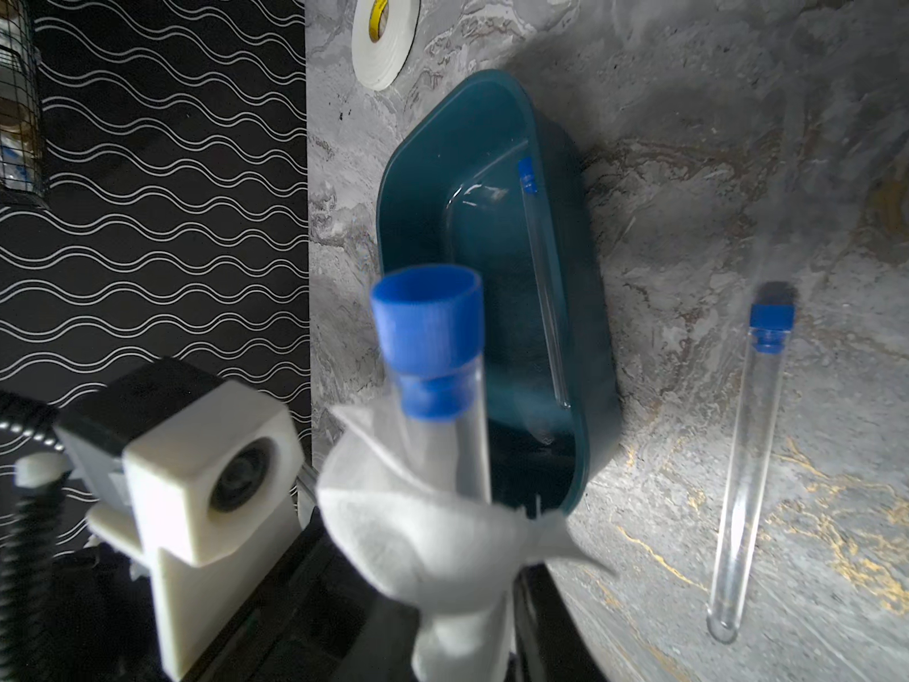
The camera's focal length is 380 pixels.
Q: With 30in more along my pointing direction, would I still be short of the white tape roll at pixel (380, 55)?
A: no
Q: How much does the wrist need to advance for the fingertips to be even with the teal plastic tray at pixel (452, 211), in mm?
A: 276mm
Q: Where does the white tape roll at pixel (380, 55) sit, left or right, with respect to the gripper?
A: left
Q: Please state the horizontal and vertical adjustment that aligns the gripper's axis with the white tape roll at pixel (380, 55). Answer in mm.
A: left 102mm / up 153mm
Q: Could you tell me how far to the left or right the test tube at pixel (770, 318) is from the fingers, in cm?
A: right 12.9cm
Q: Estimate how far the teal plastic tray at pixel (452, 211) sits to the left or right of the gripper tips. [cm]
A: left 2.3cm
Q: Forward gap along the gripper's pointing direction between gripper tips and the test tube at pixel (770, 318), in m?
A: 0.092m
